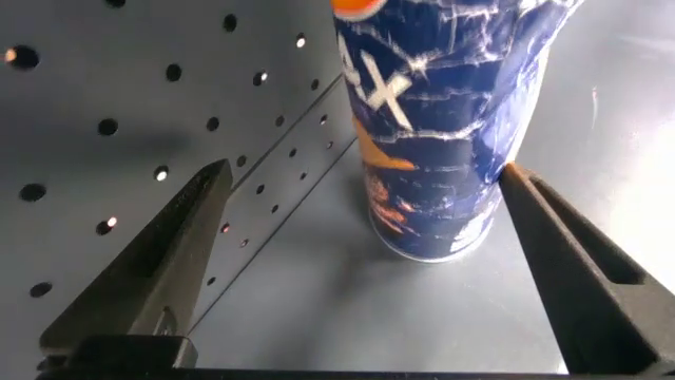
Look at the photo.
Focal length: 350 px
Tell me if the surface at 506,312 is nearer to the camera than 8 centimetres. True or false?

False

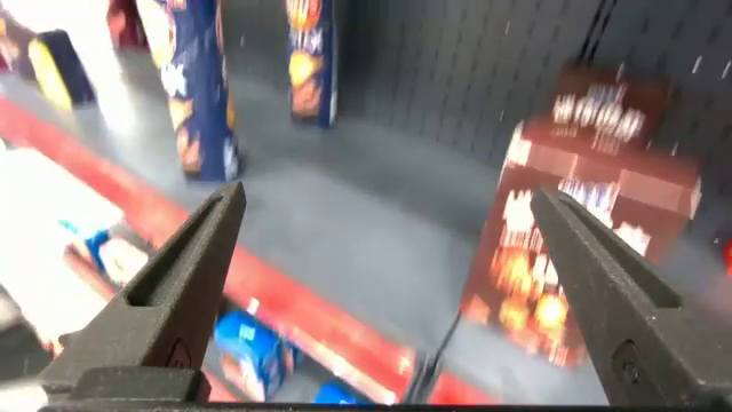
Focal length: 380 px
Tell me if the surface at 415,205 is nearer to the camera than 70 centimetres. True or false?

True

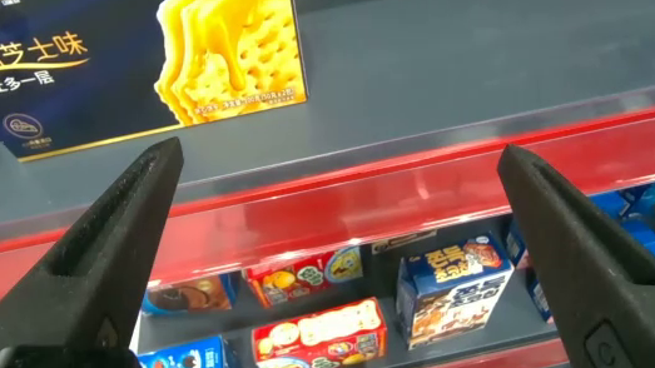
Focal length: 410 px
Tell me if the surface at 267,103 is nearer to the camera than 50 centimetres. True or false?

True

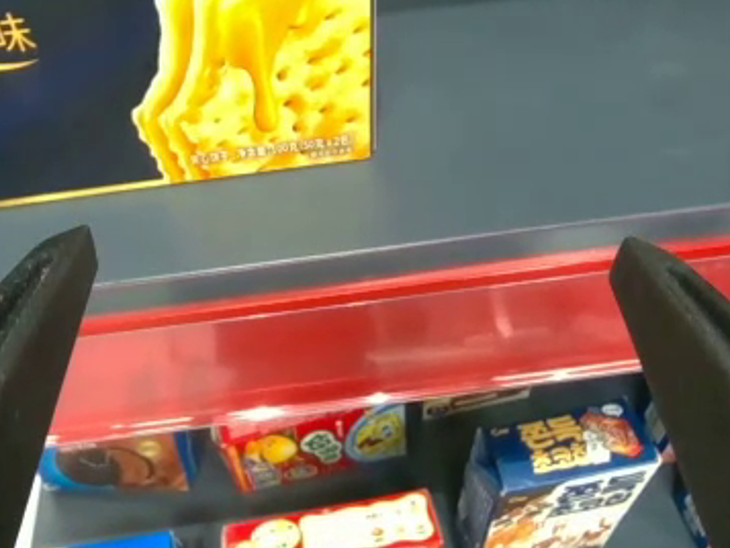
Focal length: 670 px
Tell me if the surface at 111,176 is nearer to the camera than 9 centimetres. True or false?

False

